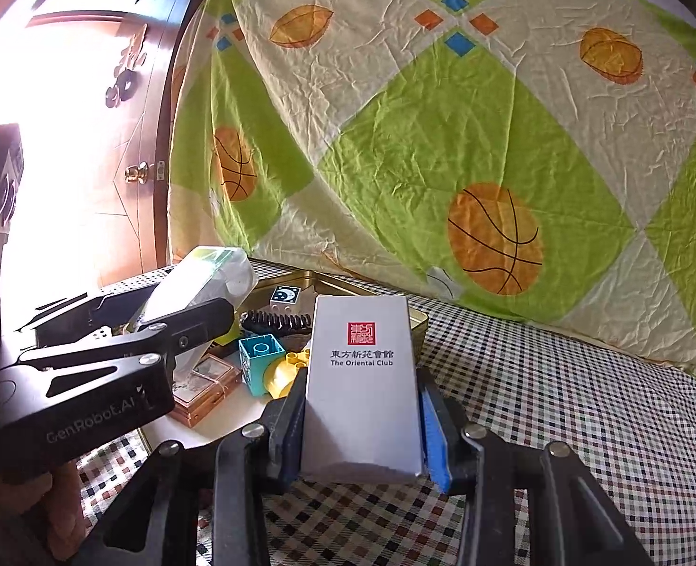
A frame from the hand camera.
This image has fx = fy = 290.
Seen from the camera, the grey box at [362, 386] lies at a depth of 0.099 m.
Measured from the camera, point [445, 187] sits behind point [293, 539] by 0.279 m.
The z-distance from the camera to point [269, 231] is 0.561 m.
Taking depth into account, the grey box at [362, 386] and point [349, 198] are 0.418 m apart.
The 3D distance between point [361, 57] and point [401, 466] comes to 0.531 m.
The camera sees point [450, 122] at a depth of 0.361 m.
